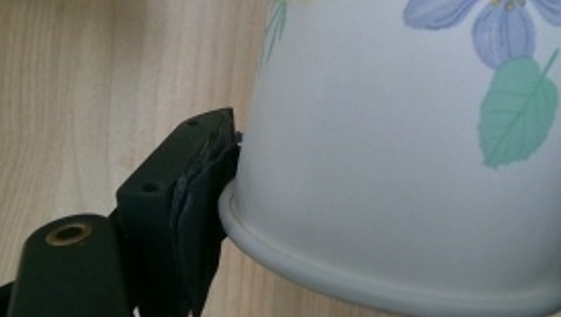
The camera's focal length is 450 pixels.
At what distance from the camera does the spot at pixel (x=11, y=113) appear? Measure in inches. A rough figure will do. About 7 inches from the camera.
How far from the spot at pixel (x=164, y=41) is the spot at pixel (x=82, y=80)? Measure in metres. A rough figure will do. About 0.03 metres.
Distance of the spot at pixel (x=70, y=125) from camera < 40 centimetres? yes
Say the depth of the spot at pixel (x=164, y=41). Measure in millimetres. Somewhere near 174 millimetres.
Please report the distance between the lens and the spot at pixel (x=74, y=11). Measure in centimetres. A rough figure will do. Somewhere near 17 centimetres.
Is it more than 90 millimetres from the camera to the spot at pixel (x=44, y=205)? yes
